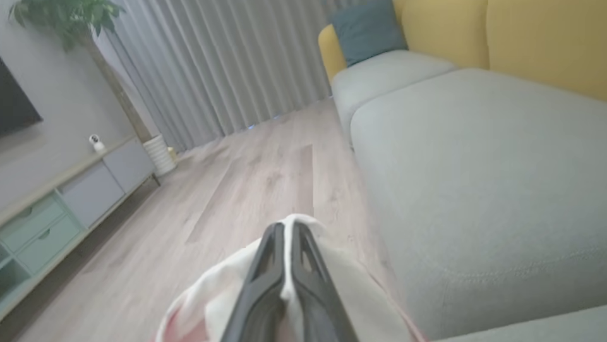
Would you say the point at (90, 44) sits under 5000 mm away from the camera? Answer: Yes
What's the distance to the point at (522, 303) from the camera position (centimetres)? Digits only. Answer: 42.5
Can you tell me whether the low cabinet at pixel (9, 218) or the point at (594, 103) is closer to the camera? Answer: point at (594, 103)
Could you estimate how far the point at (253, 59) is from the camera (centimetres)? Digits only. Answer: 340.0
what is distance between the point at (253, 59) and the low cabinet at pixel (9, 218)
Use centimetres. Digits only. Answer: 261.1
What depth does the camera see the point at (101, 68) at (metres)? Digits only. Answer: 2.797
